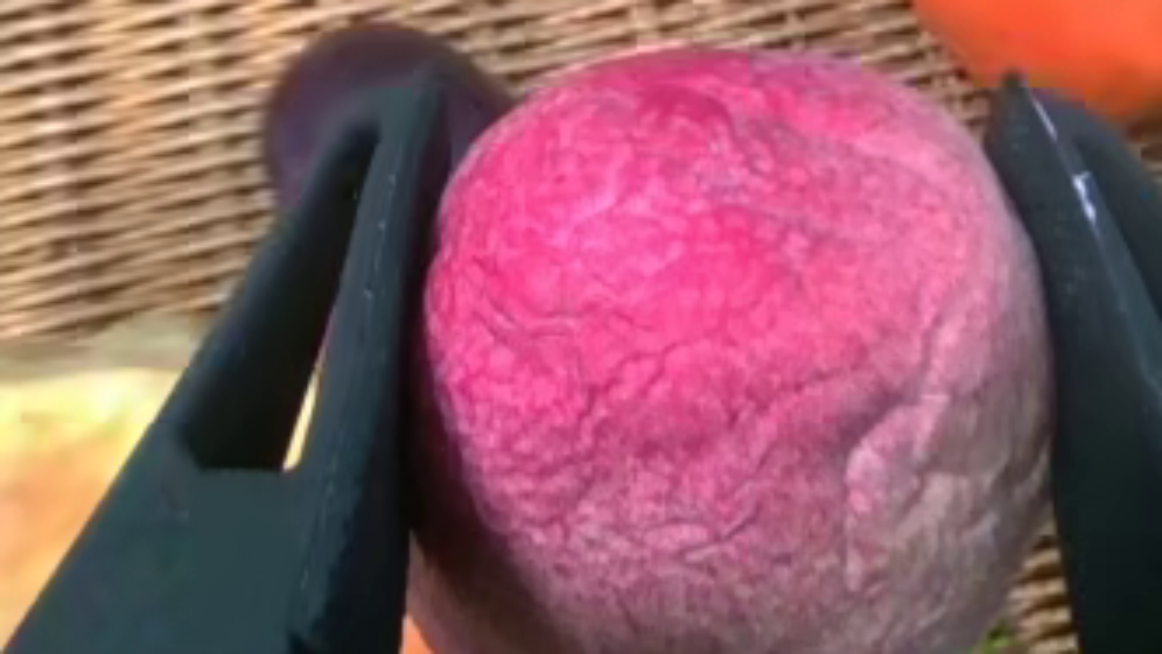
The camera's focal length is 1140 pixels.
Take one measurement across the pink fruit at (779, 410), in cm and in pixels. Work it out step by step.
Physical size ~ 5.7 cm
Edge pixels: (418, 410), (1048, 410)
Size in pixels = 1048 - 418 = 630 px
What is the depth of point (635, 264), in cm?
9.5
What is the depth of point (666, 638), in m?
0.09
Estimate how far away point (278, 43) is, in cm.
22.1
